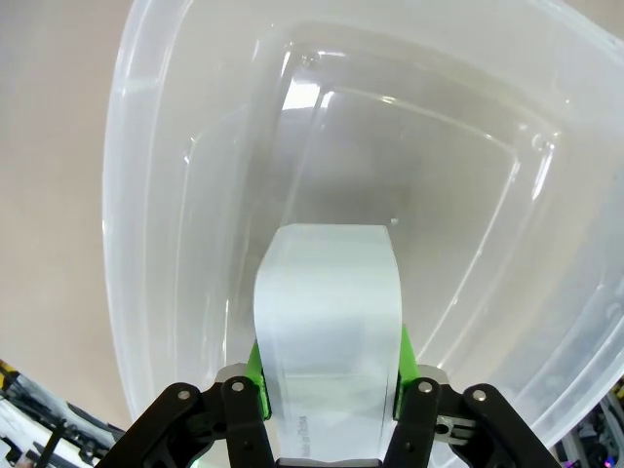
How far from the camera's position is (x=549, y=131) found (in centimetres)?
15.5

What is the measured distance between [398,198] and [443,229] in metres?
0.033

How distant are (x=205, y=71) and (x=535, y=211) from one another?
0.201 m

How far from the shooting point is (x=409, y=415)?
8.5cm

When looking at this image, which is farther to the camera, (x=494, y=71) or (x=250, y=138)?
(x=250, y=138)

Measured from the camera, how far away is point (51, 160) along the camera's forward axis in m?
0.198

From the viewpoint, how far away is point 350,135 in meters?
0.175

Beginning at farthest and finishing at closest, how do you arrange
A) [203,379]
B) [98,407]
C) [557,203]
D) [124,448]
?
[98,407], [203,379], [557,203], [124,448]

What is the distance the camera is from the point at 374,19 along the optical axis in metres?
0.140

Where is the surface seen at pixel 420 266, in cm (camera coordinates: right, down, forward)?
(6.5, 1.5, 20.6)

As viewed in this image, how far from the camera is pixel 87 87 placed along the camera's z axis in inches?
6.82

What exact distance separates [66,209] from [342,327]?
22.8 centimetres

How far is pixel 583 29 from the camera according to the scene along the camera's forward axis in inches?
4.98

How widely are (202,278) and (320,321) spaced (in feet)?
0.482

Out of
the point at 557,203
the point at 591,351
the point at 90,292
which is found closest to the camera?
the point at 557,203

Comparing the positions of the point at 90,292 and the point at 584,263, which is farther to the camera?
the point at 90,292

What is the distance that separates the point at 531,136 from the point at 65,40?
0.936 feet

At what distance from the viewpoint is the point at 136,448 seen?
7.2cm

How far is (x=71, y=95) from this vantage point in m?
0.176

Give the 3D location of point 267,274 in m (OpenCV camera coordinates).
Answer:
(-0.014, 0.010, 0.107)

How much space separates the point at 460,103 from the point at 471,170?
0.120 ft

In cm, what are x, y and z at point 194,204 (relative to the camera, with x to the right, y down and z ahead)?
(-7.1, -2.2, 20.3)

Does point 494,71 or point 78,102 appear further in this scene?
point 78,102
